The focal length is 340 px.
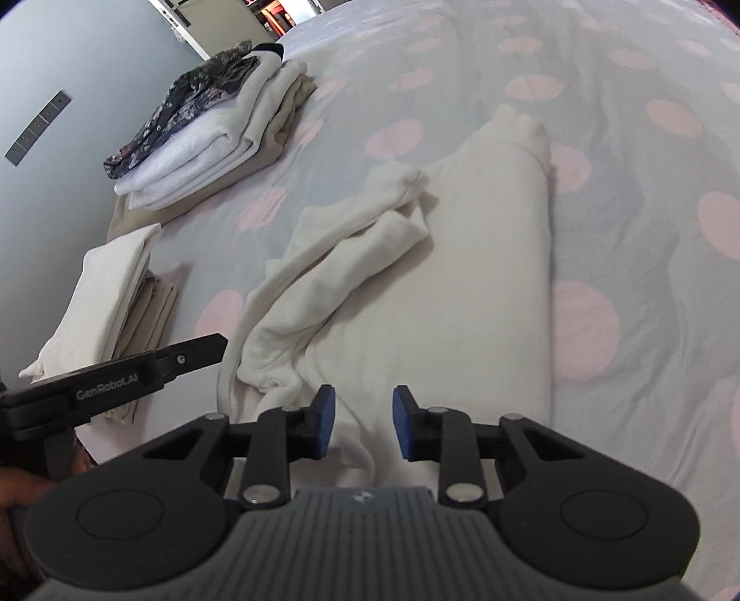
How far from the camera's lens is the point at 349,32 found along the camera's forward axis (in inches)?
28.04

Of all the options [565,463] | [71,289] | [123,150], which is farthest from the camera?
[71,289]

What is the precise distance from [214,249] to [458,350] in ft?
1.200

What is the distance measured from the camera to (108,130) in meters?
1.165

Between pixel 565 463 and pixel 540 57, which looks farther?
pixel 540 57

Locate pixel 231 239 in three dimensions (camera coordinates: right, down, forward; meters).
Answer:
(-0.171, -0.094, 0.418)

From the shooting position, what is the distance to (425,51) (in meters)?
0.463

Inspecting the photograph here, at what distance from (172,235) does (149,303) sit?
193mm

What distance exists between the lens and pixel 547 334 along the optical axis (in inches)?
6.83

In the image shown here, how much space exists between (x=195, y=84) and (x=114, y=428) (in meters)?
0.500

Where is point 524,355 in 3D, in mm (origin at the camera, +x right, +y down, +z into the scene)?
(85, 23, 170)

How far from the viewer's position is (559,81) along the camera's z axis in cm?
30.4

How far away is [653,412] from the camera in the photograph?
0.499 feet

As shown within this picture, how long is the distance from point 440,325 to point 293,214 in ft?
0.831

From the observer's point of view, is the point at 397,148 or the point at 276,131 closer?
the point at 397,148

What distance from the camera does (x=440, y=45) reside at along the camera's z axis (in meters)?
0.458

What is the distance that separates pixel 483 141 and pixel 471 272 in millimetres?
115

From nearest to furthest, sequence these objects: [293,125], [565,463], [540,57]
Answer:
1. [565,463]
2. [540,57]
3. [293,125]

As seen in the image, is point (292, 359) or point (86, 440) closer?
point (292, 359)

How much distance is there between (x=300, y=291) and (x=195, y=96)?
392mm

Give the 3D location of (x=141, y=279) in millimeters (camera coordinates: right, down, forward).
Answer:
(-279, -40, 369)

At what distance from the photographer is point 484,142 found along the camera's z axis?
232 mm

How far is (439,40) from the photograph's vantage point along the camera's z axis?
0.471 meters
